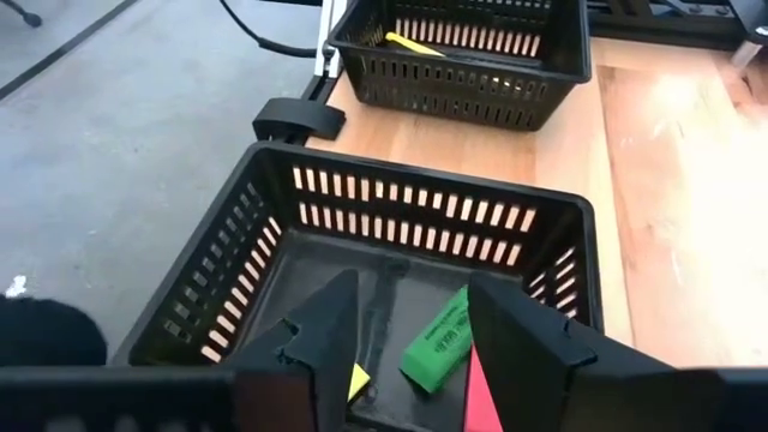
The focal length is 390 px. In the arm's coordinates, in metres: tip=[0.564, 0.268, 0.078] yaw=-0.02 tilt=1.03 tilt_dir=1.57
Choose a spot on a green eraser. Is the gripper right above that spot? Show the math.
Green eraser: pixel (435, 340)
Going straight down, the gripper lands at: (410, 369)
Gap right in the picture ≈ 0.012 m
Gap up in the picture ≈ 0.012 m
Picture right, in the arm's axes = (cos(yaw), sin(yaw)) = (cos(-0.02), sin(-0.02)) = (1.000, -0.020)
Picture up, in the arm's axes = (-sin(yaw), cos(yaw)) = (0.020, 1.000)
Move = gap right · picture right + gap up · picture up = 0.012 · (1.000, -0.020) + 0.012 · (0.020, 1.000) = (0.012, 0.012) m
Goal = tip + move = (0.564, 0.268) + (0.012, 0.012) = (0.576, 0.280) m
Distance to move = √(0.012² + 0.012²) = 0.017 m
Lined up (within 0.02 m)? 0.017 < 0.02, so yes
